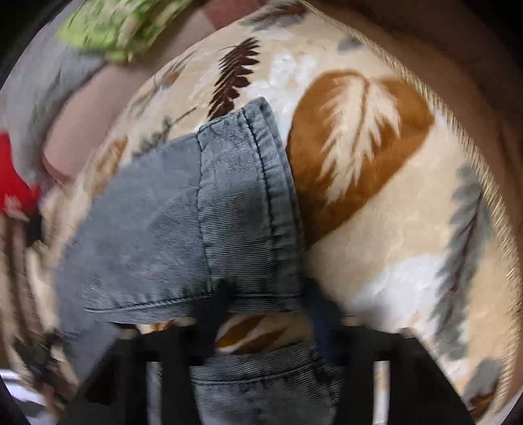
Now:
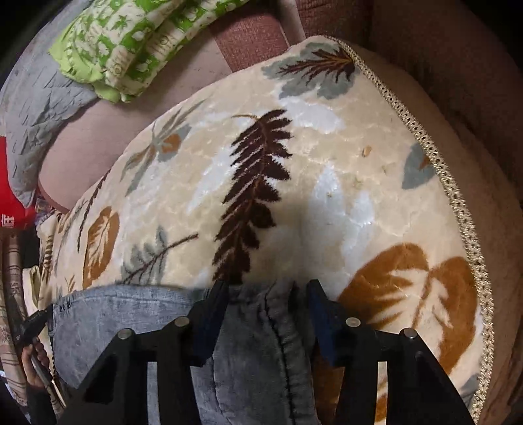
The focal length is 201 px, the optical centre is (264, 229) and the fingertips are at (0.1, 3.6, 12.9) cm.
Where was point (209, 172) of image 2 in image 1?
[203, 78]
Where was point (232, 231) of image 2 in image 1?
[220, 96]
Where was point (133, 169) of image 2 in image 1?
[140, 104]
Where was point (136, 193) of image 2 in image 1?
[144, 113]
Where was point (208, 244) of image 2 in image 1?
[204, 109]
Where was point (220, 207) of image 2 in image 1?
[211, 89]
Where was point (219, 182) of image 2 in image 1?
[211, 78]
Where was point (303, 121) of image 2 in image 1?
[267, 37]
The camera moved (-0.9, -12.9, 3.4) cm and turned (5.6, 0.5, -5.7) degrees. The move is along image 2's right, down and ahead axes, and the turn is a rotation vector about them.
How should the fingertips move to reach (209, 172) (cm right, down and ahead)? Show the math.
In image 1: (203, 78)
Lens distortion: too large to triangulate
Depth by eye ≈ 17.8 cm
Right of the camera ≈ -5.2 cm
Down from the camera ≈ -5.3 cm
Offset = (right, down, depth) - fingertips = (-5.2, -5.3, 17.8) - (0.1, 3.6, 12.9) = (-5.3, -8.9, 4.9) cm
If I closed now, would that point be between the fingertips? no
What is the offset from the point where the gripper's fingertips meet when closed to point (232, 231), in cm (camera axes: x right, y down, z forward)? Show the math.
In image 1: (220, 96)
Lens distortion: too large to triangulate
Depth by eye ≈ 15.1 cm
Right of the camera = (x - centre x) × depth / focal length = (232 - 264) × 15.1 / 201 = -2.4 cm
Down from the camera = (y - centre y) × depth / focal length = (231 - 229) × 15.1 / 201 = 0.2 cm
Offset = (right, down, depth) - fingertips = (-2.4, 0.2, 15.1) - (0.1, 3.6, 12.9) = (-2.5, -3.4, 2.2) cm
If I closed now, would that point be between the fingertips? no
